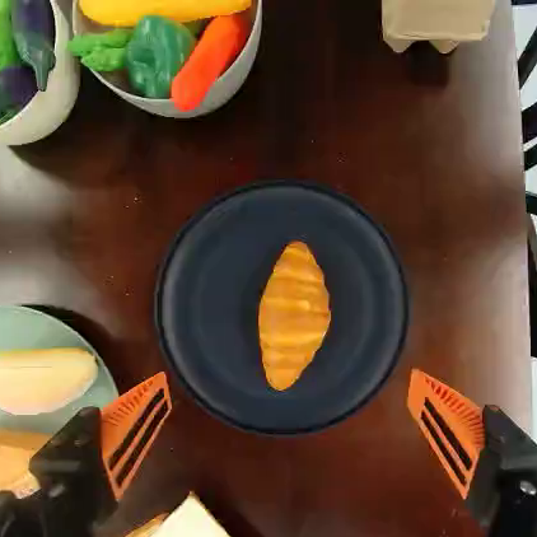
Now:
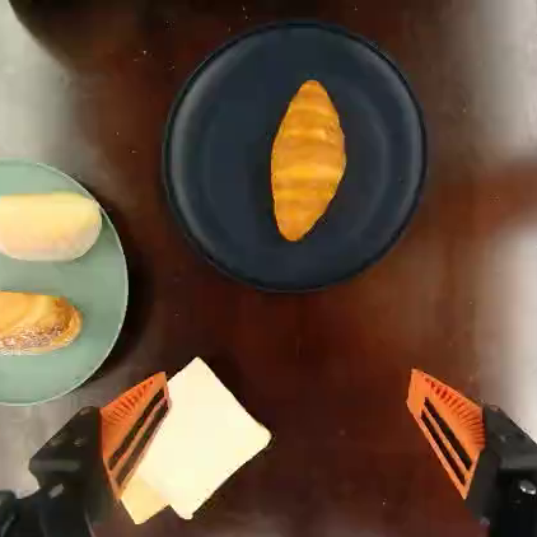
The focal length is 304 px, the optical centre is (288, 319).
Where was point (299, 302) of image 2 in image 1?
[288, 439]
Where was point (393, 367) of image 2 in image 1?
[381, 503]
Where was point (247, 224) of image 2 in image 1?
[237, 367]
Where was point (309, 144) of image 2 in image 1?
[294, 313]
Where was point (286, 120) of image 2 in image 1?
[272, 283]
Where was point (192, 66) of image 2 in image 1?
[182, 215]
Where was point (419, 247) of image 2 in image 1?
[403, 389]
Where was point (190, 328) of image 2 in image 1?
[183, 463]
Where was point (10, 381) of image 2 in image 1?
hidden
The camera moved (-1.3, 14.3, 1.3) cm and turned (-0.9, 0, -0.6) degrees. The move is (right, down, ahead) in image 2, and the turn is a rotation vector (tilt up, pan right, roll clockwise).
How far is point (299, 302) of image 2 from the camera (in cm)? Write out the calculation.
In image 1: (288, 439)
Lens distortion: small
With the camera's turn undone = (288, 439) rotated by (0.9, 0, 0.6) degrees = (287, 434)
Shift in y = 434 - 302 = 132 px
Pixels from centre = 434 - 319 = 115 px
Depth = (focal length × move down - pixels from centre × move ahead) / shift = (304 × 14.3 - 115 × 1.3) / 132 = (4347.2 - 149.5) / 132 = 4197.7 / 132 = 31.8 cm
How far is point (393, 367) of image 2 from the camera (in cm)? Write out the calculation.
In image 1: (381, 503)
Lens distortion: small
With the camera's turn undone = (381, 503) rotated by (0.9, 0, 0.6) degrees = (378, 497)
Shift in y = 497 - 367 = 130 px
Pixels from centre = 497 - 319 = 178 px
Depth = (focal length × move down - pixels from centre × move ahead) / shift = (304 × 14.3 - 178 × 1.3) / 130 = (4347.2 - 231.4) / 130 = 4115.8 / 130 = 31.7 cm
